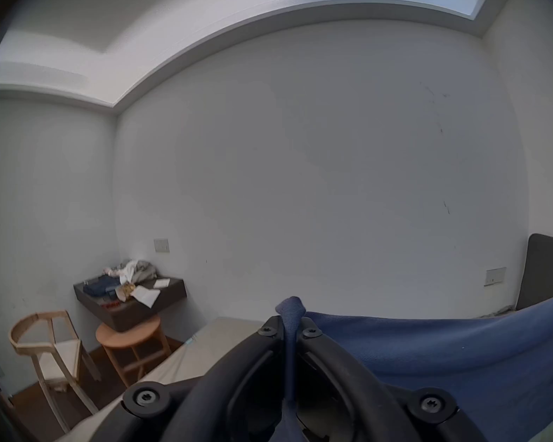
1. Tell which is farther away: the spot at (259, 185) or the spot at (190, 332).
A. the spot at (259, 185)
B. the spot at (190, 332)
B.
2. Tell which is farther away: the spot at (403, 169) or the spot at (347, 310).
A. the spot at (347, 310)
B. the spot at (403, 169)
A.
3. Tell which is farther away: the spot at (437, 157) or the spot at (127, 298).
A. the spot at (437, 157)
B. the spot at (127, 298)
B.
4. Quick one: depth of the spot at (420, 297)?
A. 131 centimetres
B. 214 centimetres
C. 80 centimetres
C.
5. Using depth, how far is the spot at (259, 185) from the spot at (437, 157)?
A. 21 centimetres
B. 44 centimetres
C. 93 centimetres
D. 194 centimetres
C.
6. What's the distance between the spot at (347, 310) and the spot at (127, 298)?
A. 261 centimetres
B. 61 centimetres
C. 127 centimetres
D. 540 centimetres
C.
